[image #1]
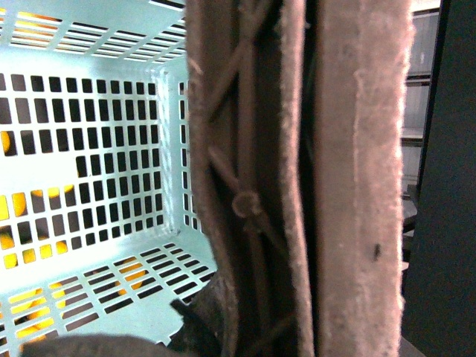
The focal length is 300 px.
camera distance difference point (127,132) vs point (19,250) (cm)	5.2
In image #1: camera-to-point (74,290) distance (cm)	29.1
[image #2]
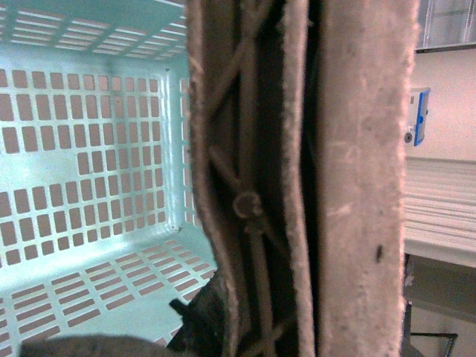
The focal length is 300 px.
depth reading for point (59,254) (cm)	29.8
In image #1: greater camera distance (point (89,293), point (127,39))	point (89,293)
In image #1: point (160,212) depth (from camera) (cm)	37.5
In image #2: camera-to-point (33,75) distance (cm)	25.2
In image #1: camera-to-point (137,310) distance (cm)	26.0
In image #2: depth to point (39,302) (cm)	26.6
